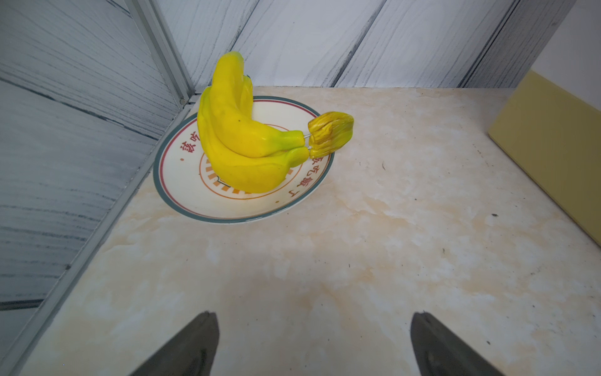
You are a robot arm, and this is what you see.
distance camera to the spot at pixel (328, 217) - 21 centimeters.
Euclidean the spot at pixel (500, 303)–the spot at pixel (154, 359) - 22 centimeters.
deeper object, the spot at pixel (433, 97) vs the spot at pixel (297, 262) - The spot at pixel (433, 97).
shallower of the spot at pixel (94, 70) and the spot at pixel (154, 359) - The spot at pixel (154, 359).
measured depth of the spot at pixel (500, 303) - 16 centimeters.
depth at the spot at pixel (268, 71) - 36 centimeters.
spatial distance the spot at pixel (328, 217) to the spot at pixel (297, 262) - 5 centimeters.
